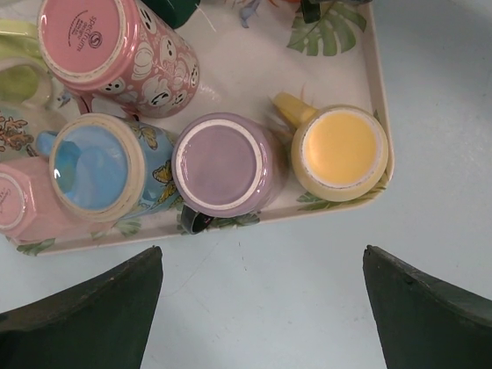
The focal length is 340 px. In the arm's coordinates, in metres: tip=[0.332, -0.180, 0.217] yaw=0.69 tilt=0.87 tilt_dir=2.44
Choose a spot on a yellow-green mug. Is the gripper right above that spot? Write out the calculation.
Yellow-green mug: pixel (340, 144)
Going straight down, the gripper lands at: (307, 224)
Error right in the picture ≈ 0.032 m
Error up in the picture ≈ 0.061 m
Picture right, in the arm's axes = (cos(yaw), sin(yaw)) = (cos(0.69), sin(0.69)) = (0.771, 0.637)
Picture up, in the arm's axes = (-sin(yaw), cos(yaw)) = (-0.637, 0.771)
Move = error right · picture right + error up · picture up = 0.032 · (0.771, 0.637) + 0.061 · (-0.637, 0.771) = (-0.014, 0.067) m
New position = tip + move = (0.332, -0.180) + (-0.014, 0.067) = (0.318, -0.113) m
Distance to move = √((-0.014)² + 0.067²) = 0.068 m
Lined up (within 0.02 m)? 0.068 ≥ 0.02, so no
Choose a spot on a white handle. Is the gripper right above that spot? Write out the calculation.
White handle: pixel (1, 63)
Going straight down, the gripper lands at: (307, 224)
Error right in the picture ≈ -0.280 m
Error up in the picture ≈ 0.154 m
Picture right, in the arm's axes = (cos(yaw), sin(yaw)) = (cos(0.69), sin(0.69)) = (0.771, 0.637)
Picture up, in the arm's axes = (-sin(yaw), cos(yaw)) = (-0.637, 0.771)
Move = error right · picture right + error up · picture up = -0.280 · (0.771, 0.637) + 0.154 · (-0.637, 0.771) = (-0.314, -0.060) m
New position = tip + move = (0.332, -0.180) + (-0.314, -0.060) = (0.018, -0.240) m
Distance to move = √((-0.314)² + (-0.060)²) = 0.320 m
Lined up (within 0.02 m)? 0.320 ≥ 0.02, so no
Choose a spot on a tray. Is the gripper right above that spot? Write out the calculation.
Tray: pixel (262, 53)
Going straight down, the gripper lands at: (307, 224)
Error right in the picture ≈ -0.043 m
Error up in the picture ≈ 0.171 m
Picture right, in the arm's axes = (cos(yaw), sin(yaw)) = (cos(0.69), sin(0.69)) = (0.771, 0.637)
Picture up, in the arm's axes = (-sin(yaw), cos(yaw)) = (-0.637, 0.771)
Move = error right · picture right + error up · picture up = -0.043 · (0.771, 0.637) + 0.171 · (-0.637, 0.771) = (-0.142, 0.104) m
New position = tip + move = (0.332, -0.180) + (-0.142, 0.104) = (0.190, -0.076) m
Distance to move = √((-0.142)² + 0.104²) = 0.176 m
Lined up (within 0.02 m)? 0.176 ≥ 0.02, so no
